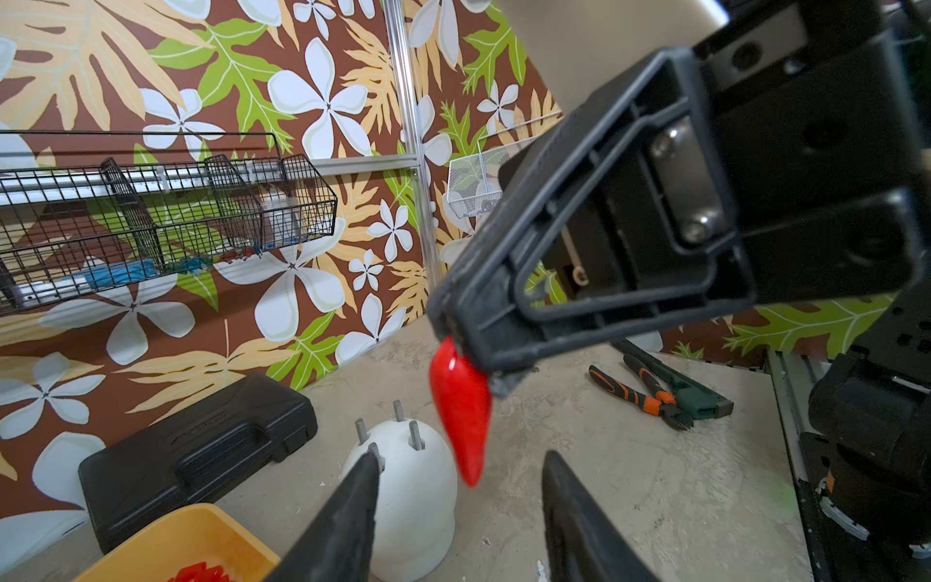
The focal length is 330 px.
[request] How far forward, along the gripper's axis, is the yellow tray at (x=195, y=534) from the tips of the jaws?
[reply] Approximately 0.128 meters
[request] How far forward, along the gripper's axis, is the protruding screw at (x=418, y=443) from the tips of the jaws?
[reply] Approximately 0.149 meters
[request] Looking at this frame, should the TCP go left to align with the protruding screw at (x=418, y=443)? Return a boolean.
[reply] True
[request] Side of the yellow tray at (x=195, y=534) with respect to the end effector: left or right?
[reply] Left
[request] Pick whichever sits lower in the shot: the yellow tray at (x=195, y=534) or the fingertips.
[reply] The yellow tray at (x=195, y=534)
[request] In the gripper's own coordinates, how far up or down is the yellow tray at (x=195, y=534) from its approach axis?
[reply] Down: 0.276 meters
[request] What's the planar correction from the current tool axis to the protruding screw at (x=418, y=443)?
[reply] Left: 0.041 meters, down: 0.175 meters
